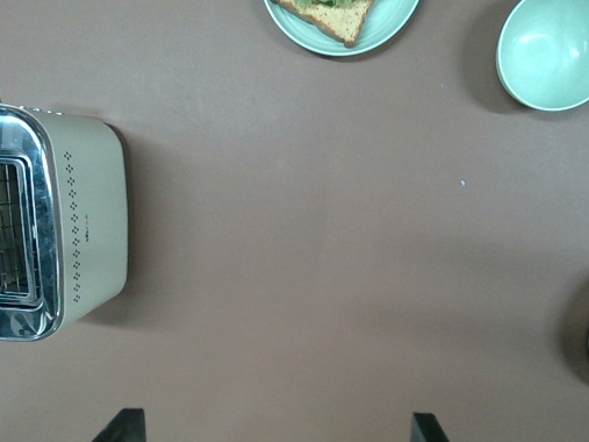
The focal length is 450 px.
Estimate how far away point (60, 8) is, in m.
0.58
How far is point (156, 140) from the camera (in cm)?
60.6
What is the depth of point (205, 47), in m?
0.57
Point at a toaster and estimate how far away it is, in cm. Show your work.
Position in the image: (43, 171)
Edges: (29, 107), (29, 340)
Apparent size = 340 - 107 = 233 px
Actual size ≈ 24.8 cm
Depth = focal length · actual size / apparent size = 450 · 24.8 / 233 = 47.9 cm
